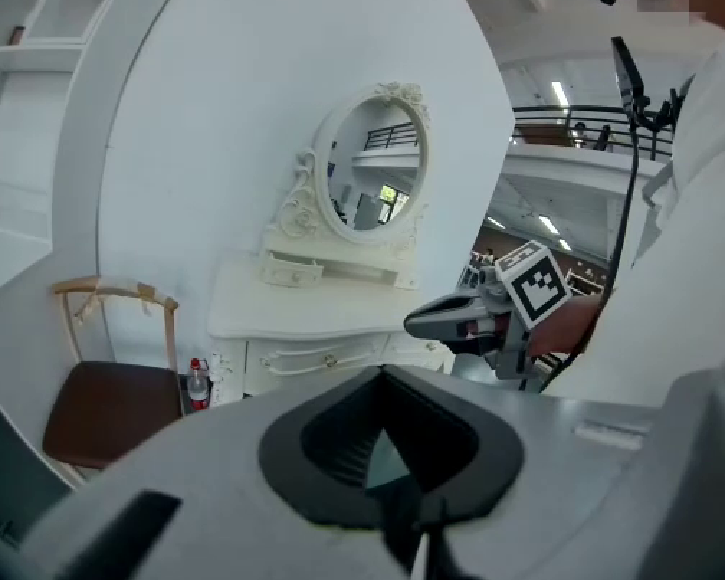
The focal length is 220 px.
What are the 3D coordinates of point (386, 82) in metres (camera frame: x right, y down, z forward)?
(0.094, -0.904, 0.699)

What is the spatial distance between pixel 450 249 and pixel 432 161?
62.3cm

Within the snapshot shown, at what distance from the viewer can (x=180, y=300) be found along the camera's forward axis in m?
0.765

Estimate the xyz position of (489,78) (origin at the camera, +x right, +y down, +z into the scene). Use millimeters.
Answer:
(879, -1451, 944)

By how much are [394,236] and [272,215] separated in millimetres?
602

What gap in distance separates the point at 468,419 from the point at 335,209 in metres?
0.931

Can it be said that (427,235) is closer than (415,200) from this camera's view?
No

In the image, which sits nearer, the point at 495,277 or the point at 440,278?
the point at 495,277

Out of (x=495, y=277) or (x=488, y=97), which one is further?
(x=488, y=97)

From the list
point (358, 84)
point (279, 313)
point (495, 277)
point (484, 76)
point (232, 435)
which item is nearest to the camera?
point (232, 435)

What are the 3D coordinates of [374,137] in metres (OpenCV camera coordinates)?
(0.050, -0.690, 0.839)

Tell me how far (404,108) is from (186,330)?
1421 millimetres

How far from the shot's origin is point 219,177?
0.642m

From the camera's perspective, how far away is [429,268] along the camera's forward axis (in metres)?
1.369

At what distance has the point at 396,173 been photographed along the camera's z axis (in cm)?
98.6

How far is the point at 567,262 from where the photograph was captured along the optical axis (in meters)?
4.493

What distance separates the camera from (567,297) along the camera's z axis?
0.178 meters

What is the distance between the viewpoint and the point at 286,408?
76 millimetres

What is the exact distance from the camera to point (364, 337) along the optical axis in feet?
2.101

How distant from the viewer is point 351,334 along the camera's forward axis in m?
0.600

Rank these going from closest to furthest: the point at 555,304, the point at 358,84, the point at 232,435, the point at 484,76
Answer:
the point at 232,435 → the point at 555,304 → the point at 358,84 → the point at 484,76

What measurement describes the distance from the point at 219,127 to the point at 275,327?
712 mm

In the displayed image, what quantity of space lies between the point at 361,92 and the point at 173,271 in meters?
1.016
